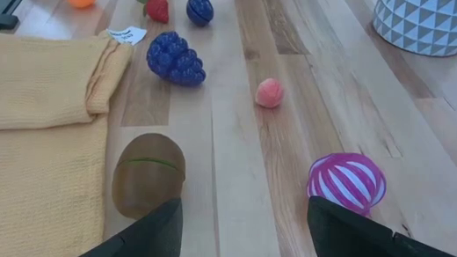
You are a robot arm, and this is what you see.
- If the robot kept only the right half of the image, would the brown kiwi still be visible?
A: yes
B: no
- B
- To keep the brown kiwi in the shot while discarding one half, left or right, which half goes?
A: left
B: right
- B
